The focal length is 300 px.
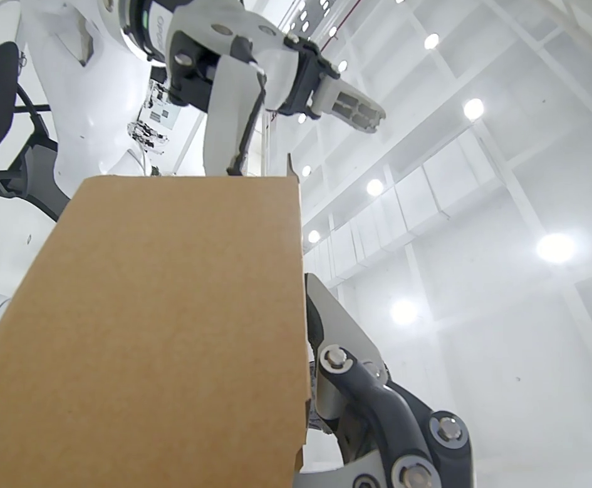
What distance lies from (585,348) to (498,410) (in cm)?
107.7

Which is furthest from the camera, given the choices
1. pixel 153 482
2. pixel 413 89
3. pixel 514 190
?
pixel 413 89

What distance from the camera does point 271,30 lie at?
193mm

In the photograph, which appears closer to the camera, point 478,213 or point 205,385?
point 205,385

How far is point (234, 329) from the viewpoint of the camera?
70 mm

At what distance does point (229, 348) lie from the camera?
0.067 meters

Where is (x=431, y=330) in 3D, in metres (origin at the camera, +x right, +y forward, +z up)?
(1.883, 3.985, -1.181)

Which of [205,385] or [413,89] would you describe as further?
[413,89]

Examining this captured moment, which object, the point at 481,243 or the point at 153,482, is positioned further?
the point at 481,243

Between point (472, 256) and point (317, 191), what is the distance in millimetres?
3623

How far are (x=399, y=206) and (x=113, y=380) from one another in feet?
17.377

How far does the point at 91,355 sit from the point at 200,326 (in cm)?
2.4

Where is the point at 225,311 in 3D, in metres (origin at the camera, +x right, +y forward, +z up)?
(-0.018, 0.074, -0.017)

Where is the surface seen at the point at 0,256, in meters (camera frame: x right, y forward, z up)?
(-3.098, 3.027, -0.114)

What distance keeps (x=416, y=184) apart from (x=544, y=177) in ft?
5.570

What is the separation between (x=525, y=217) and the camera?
3683 mm

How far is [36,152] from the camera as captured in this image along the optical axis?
1.351m

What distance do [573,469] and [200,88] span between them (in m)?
3.957

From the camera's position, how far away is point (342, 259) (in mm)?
5558

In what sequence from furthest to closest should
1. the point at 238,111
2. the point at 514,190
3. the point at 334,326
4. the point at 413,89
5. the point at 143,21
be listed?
the point at 413,89 > the point at 514,190 > the point at 143,21 > the point at 238,111 > the point at 334,326

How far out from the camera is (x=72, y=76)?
25.0cm

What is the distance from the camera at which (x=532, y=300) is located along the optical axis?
3.274 meters

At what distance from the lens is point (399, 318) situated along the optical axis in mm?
4412
